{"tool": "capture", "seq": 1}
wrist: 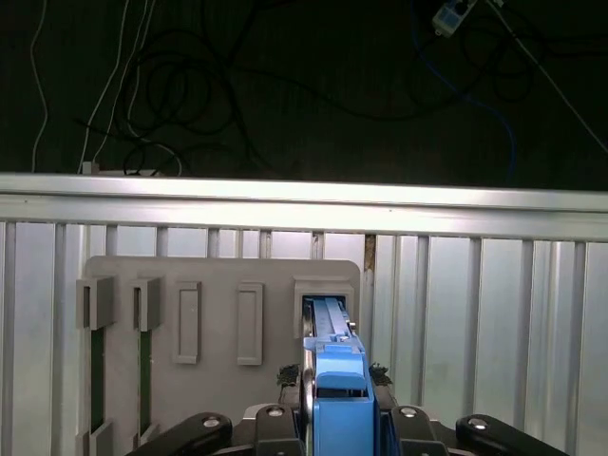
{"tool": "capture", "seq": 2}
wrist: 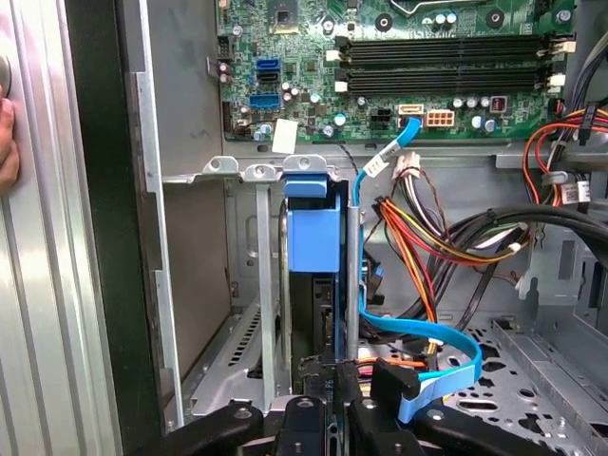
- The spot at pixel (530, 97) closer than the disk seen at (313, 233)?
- no
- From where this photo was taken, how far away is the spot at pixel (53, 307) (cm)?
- Looks like 36.2 cm.
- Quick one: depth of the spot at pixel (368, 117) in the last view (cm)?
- About 27.8 cm.
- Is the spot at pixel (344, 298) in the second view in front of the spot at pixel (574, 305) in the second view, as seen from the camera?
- yes
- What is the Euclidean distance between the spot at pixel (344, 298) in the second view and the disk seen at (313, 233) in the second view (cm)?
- approx 3.6 cm
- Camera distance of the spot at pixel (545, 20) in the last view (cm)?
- 25.5 cm, roughly.
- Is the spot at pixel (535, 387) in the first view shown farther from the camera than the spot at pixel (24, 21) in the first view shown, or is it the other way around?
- The spot at pixel (24, 21) in the first view shown lies farther out.
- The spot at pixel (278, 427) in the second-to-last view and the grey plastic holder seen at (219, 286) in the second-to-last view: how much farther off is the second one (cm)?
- It's 17.5 cm deeper.
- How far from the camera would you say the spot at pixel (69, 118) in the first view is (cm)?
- Close to 114.3 cm.
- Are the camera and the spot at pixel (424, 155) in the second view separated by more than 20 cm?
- yes
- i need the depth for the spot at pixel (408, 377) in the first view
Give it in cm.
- 28.7 cm.
